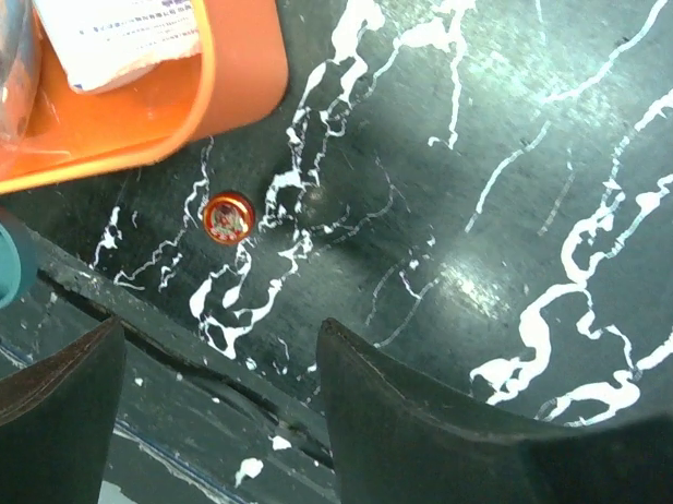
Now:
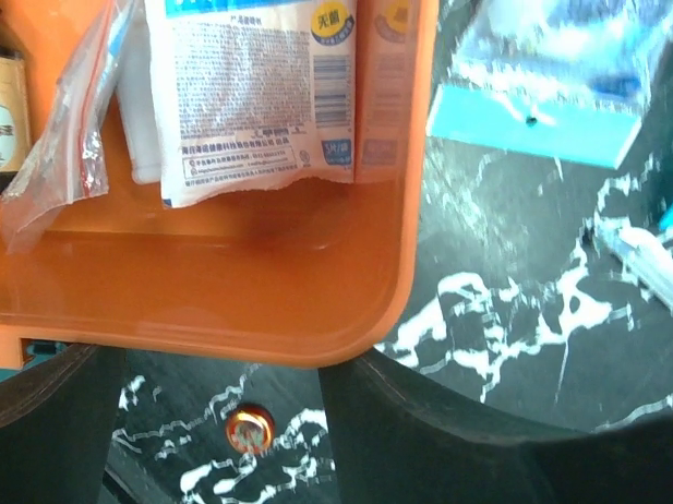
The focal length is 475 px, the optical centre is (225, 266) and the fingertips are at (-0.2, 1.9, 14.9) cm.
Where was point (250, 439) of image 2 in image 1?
[229, 226]
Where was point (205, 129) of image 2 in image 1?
out of view
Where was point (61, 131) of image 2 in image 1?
out of view
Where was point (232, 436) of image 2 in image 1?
[212, 230]
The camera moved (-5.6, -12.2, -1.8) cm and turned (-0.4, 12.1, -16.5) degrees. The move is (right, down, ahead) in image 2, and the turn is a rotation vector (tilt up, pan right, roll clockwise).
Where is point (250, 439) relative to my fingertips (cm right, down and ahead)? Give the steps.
Same point in image 1: (229, 226)
Lens distortion: small
Without the rotation = (229, 226) rotated by (0.4, -12.1, 16.5) degrees = (141, 210)
Disparity in y = 210 − 439 = -229 px
Pixels from centre = 210 − 266 = -56 px
Depth = (focal length × move down − pixels from centre × move ahead) ÷ disparity = (475 × (-12.2) − (-56) × (-1.8)) ÷ (-229) = (-5795 − 100.8) ÷ (-229) = -5895.8 ÷ (-229) = 25.7 cm
Right of the camera = (x − centre x) × depth ÷ focal length = (250 − 225) × 25.7 ÷ 475 = 1.4 cm
Down from the camera = (y − centre y) × depth ÷ focal length = (439 − 266) × 25.7 ÷ 475 = 9.4 cm
From the fingertips = (right, down, depth) − fingertips = (1.4, 9.4, 25.7) − (-0.2, 1.9, 14.9) = (1.6, 7.5, 10.8) cm
Between the fingers? no
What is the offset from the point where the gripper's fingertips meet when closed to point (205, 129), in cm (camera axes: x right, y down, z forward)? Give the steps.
Same point in image 1: out of view, so can't triangulate
Depth by eye ≈ 16.3 cm
Right of the camera = (x − centre x) × depth ÷ focal length = (205 − 225) × 16.3 ÷ 475 = -0.7 cm
Down from the camera = (y − centre y) × depth ÷ focal length = (129 − 266) × 16.3 ÷ 475 = -4.7 cm
From the fingertips = (right, down, depth) − fingertips = (-0.7, -4.7, 16.3) − (-0.2, 1.9, 14.9) = (-0.5, -6.6, 1.4) cm
Between the fingers? no
